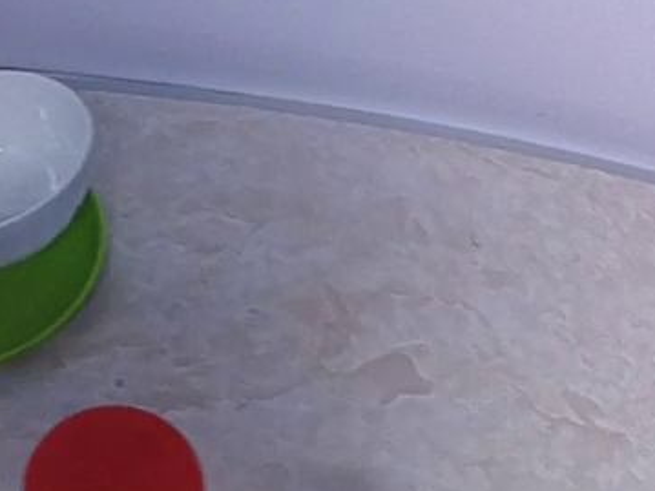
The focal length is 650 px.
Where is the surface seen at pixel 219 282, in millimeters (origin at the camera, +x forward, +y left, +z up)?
(338, 57, -19)

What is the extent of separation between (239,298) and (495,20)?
0.261 meters

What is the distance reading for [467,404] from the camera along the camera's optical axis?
321mm

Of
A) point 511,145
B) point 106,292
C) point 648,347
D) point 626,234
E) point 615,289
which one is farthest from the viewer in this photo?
point 511,145

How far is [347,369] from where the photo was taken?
0.320 m

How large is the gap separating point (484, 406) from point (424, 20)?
10.13 inches

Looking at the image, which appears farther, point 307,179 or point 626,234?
point 626,234

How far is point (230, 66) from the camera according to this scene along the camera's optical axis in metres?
0.456

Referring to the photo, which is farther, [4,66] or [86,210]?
[4,66]

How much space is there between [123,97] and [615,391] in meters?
0.365

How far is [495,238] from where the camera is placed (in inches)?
15.73

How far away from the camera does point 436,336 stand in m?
0.344

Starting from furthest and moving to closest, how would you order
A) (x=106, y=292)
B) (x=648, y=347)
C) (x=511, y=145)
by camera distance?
1. (x=511, y=145)
2. (x=648, y=347)
3. (x=106, y=292)

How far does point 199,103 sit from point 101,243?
0.149 metres

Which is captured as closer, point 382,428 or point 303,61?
point 382,428

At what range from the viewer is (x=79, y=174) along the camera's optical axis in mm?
281

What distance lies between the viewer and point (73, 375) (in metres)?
0.288

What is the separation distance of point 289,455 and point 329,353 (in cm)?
6.0

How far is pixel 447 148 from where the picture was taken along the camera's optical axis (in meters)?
0.444

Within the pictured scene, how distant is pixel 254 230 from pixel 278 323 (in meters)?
0.062

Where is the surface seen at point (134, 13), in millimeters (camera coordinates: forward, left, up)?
(419, 132, 164)

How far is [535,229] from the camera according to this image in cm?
41.3

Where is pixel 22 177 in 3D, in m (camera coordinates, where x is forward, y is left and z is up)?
(0.322, 0.164, 0.038)
